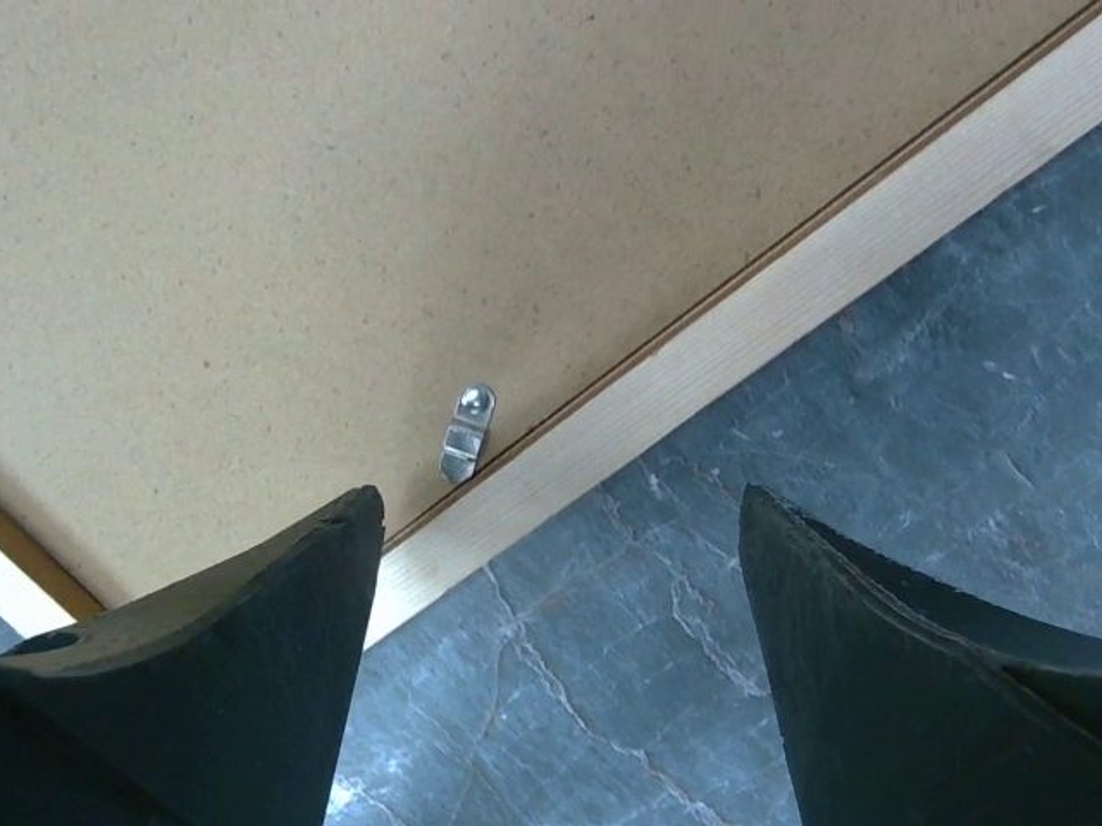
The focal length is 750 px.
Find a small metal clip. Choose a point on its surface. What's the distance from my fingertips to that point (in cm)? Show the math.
Where the fingertips would meet: pixel (558, 501), depth ≈ 14.9 cm
Small metal clip: pixel (464, 443), depth ≈ 16.4 cm
Forward = object depth − fingertip depth = 16.4 − 14.9 = 1.5 cm
Right of the fingertips ≈ -2.1 cm
Down from the fingertips ≈ -1.1 cm
Straight-line distance = √(forward² + right² + down²) = √(1.5² + (-2.1)² + (-1.1)²) = 2.8 cm
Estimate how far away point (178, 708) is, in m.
0.072
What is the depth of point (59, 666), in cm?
6.1
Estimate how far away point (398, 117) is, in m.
0.145
